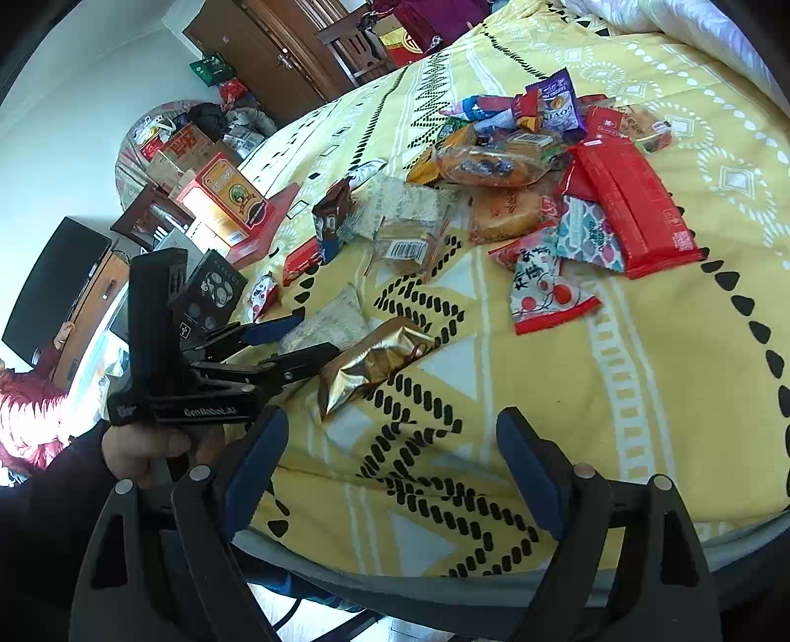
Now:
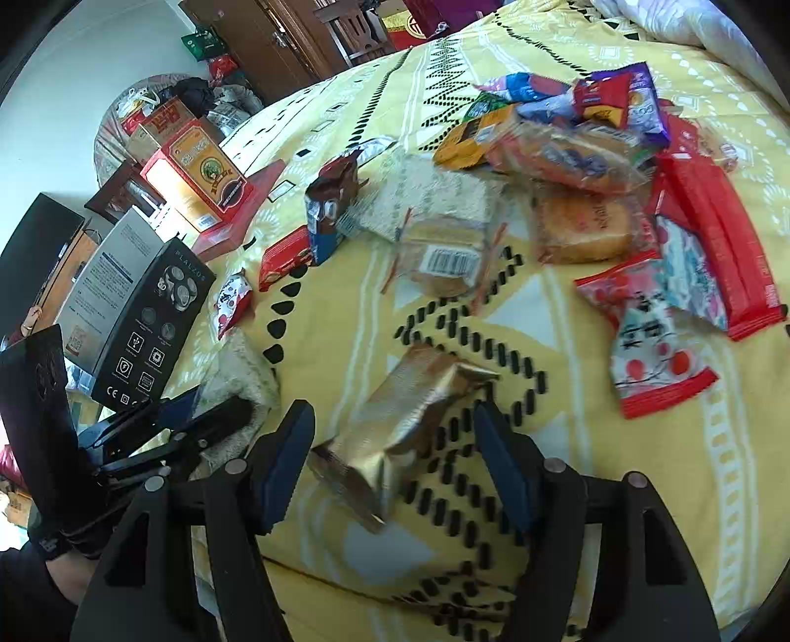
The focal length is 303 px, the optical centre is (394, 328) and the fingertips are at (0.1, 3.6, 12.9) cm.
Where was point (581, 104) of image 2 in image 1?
[515, 117]
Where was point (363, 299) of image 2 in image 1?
[356, 282]
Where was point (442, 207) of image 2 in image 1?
[408, 213]
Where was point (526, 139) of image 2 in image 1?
[448, 158]
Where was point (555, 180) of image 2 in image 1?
[476, 184]
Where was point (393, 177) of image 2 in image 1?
[374, 195]
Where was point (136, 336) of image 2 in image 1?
[184, 326]
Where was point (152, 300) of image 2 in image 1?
[197, 298]
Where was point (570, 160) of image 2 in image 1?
[484, 168]
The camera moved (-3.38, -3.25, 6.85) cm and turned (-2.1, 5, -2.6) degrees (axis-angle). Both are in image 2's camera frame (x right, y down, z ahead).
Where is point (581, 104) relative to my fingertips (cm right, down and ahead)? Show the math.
Same point in image 1: (515, 117)
Lens distortion: too large to triangulate
Estimated depth ≈ 13.7 cm
Right of the camera ≈ 13.2 cm
Down from the camera ≈ -15.8 cm
From the fingertips = (right, down, depth) − fingertips = (13.2, -15.8, 13.7) − (0.1, 3.6, 12.9) = (13.1, -19.4, 0.8) cm
If I closed now, would that point be between the fingertips? no
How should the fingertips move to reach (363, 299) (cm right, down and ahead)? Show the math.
Same point in image 1: (356, 282)
Lens distortion: small
With the camera's turn undone = (356, 282) rotated by (2.1, -5, 2.6) degrees = (331, 267)
Shift in x = 331 − 363 = -32 px
Pixels from centre = 331 − 394 = -63 px
Depth = (focal length × move right − pixels from centre × move ahead) / shift = (303 × (-3.38) − (-63) × 6.85) / (-32) = (-1024.14 − (-431.55)) / (-32) = -592.59 / (-32) = 18.5 cm
Right of the camera = (x − centre x) × depth / focal length = (363 − 394) × 18.5 / 303 = -1.9 cm
Down from the camera = (y − centre y) × depth / focal length = (299 − 328) × 18.5 / 303 = -1.8 cm
From the fingertips = (right, down, depth) − fingertips = (-1.9, -1.8, 18.5) − (0.1, 3.6, 12.9) = (-2.0, -5.4, 5.6) cm
If I closed now, would that point be between the fingertips? no
